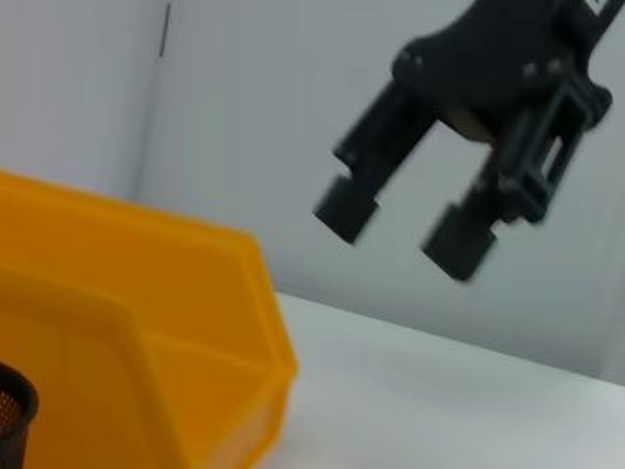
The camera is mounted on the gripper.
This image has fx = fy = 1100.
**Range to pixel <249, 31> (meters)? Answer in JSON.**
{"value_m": 0.872}

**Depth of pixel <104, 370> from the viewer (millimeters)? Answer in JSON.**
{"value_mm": 414}

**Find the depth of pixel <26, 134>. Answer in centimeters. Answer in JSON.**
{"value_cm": 70.7}

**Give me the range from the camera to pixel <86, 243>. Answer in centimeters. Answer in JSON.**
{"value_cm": 55.0}

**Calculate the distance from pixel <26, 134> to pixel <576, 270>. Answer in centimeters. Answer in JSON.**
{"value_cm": 41.8}

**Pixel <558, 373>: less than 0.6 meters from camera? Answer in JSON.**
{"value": false}

